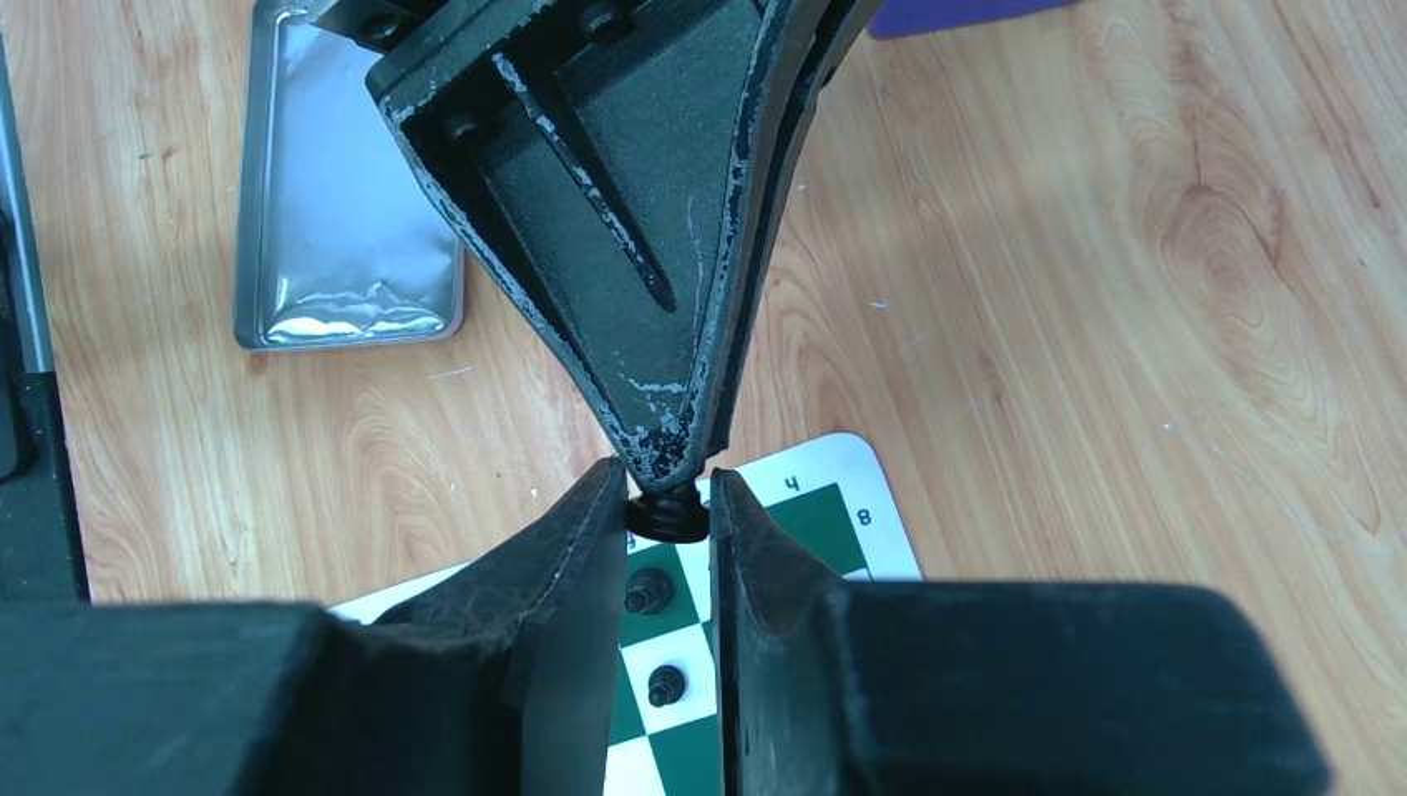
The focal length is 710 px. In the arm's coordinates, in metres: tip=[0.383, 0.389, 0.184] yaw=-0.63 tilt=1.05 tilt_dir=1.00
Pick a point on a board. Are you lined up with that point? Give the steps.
Board: at (818, 485)
Spot straight below the gripper: (668, 479)
Gap right in the image ≈ 0.039 m
Gap up in the image ≈ 0.005 m
Image right, in the arm's axes = (cos(yaw), sin(yaw)) = (cos(-0.63), sin(-0.63)) = (0.808, -0.589)
Image up, in the arm's axes = (-sin(yaw), cos(yaw)) = (0.589, 0.808)
Move = gap right · image right + gap up · image up = 0.039 · (0.808, -0.589) + 0.005 · (0.589, 0.808) = (0.034, -0.019) m
Goal = tip + move = (0.383, 0.389) + (0.034, -0.019) = (0.417, 0.370) m
Length of the move = √(0.034² + (-0.019)²) = 0.039 m
Lined up (within 0.02 m)? 0.039 ≥ 0.02, so no
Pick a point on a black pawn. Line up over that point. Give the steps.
Black pawn: at (666, 679)
Spot straight below the gripper: (668, 479)
Gap right in the image ≈ -0.027 m
Gap up in the image ≈ -0.075 m
Image right, in the arm's axes = (cos(yaw), sin(yaw)) = (cos(-0.63), sin(-0.63)) = (0.808, -0.589)
Image up, in the arm's axes = (-sin(yaw), cos(yaw)) = (0.589, 0.808)
Move = gap right · image right + gap up · image up = -0.027 · (0.808, -0.589) + (-0.075) · (0.589, 0.808) = (-0.066, -0.045) m
Goal = tip + move = (0.383, 0.389) + (-0.066, -0.045) = (0.317, 0.344) m
Length of the move = √((-0.066)² + (-0.045)²) = 0.080 m
Lined up to begin with (within 0.02 m)? 0.080 ≥ 0.02, so no
